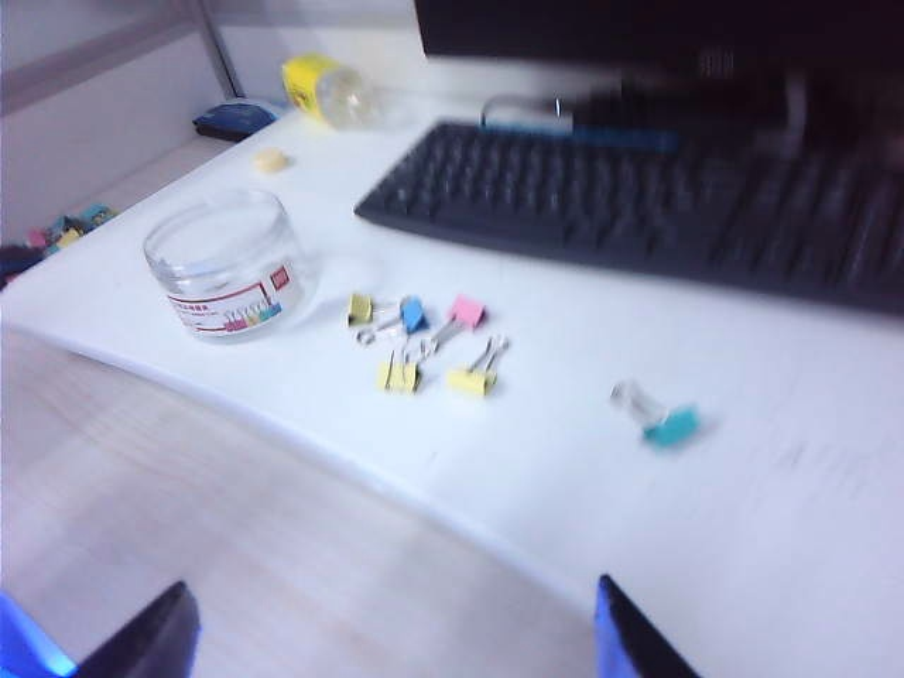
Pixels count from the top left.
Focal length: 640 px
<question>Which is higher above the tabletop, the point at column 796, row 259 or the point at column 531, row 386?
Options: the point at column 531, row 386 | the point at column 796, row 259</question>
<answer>the point at column 796, row 259</answer>
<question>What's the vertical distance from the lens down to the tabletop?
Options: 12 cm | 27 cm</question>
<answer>27 cm</answer>
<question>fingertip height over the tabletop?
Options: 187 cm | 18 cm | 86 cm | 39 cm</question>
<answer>18 cm</answer>
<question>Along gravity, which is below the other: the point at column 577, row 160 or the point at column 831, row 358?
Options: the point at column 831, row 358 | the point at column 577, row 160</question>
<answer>the point at column 831, row 358</answer>
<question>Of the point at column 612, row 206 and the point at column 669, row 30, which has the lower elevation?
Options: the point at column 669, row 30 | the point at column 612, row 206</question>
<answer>the point at column 612, row 206</answer>
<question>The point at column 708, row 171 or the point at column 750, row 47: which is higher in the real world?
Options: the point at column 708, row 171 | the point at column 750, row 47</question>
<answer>the point at column 750, row 47</answer>
